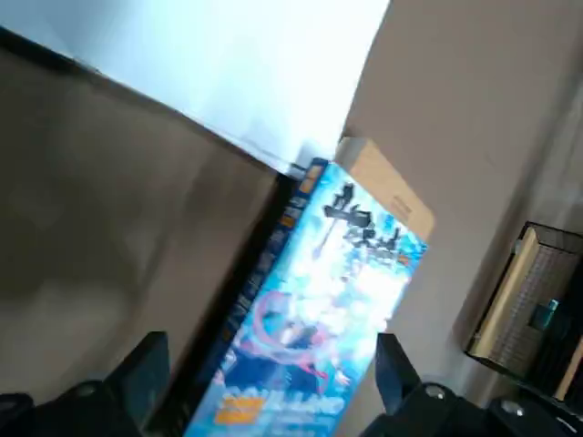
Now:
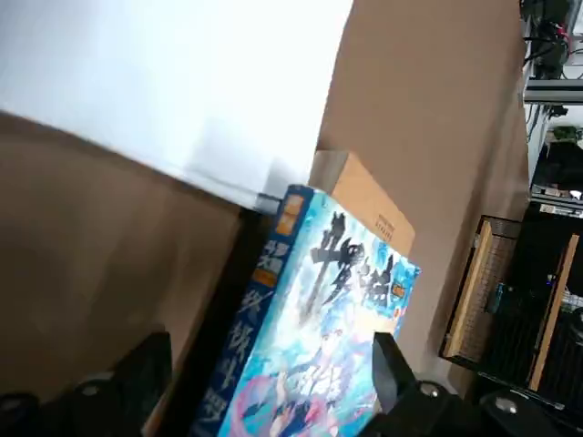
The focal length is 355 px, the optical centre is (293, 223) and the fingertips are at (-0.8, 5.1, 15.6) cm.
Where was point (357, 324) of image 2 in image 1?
[361, 277]
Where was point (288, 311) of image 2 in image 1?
[302, 249]
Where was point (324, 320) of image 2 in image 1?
[332, 265]
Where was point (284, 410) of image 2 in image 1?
[294, 326]
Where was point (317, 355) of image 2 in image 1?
[324, 291]
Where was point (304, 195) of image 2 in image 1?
[322, 165]
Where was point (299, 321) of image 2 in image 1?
[311, 259]
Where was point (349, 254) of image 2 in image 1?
[357, 217]
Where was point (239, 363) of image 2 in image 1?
[263, 278]
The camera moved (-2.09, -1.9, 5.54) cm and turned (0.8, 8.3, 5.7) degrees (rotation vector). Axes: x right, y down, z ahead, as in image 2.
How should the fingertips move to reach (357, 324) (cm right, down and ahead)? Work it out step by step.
Match in image 1: (361, 277)
Lens distortion: small
Without the rotation = (361, 277) rotated by (-0.8, -8.3, -5.7) degrees = (314, 277)
Parallax in y = 277 − 324 = -47 px
Pixels from centre = 277 − 223 = 54 px
Depth = (focal length × move down − pixels from centre × move ahead) / parallax = (355 × (-1.9) − 54 × 5.54) / (-47) = (-674.5 − 299.16) / (-47) = -973.66 / (-47) = 20.7 cm
Right of the camera = (x − centre x) × depth / focal length = (357 − 293) × 20.7 / 355 = 3.7 cm
Down from the camera = (y − centre y) × depth / focal length = (324 − 223) × 20.7 / 355 = 5.9 cm
Offset = (right, down, depth) − fingertips = (3.7, 5.9, 20.7) − (-0.8, 5.1, 15.6) = (4.5, 0.8, 5.1) cm
Between the fingers? no
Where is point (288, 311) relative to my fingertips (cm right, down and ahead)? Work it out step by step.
Match in image 1: (302, 249)
Lens distortion: small
Without the rotation = (302, 249) rotated by (-0.8, -8.3, -5.7) degrees = (253, 256)
Parallax in y = 256 − 311 = -55 px
Pixels from centre = 256 − 223 = 33 px
Depth = (focal length × move down − pixels from centre × move ahead) / parallax = (355 × (-1.9) − 33 × 5.54) / (-55) = (-674.5 − 182.82) / (-55) = -857.32 / (-55) = 15.6 cm
Right of the camera = (x − centre x) × depth / focal length = (288 − 293) × 15.6 / 355 = -0.2 cm
Down from the camera = (y − centre y) × depth / focal length = (311 − 223) × 15.6 / 355 = 3.9 cm
Offset = (right, down, depth) − fingertips = (-0.2, 3.9, 15.6) − (-0.8, 5.1, 15.6) = (0.6, -1.2, 0.0) cm
Between the fingers? maybe
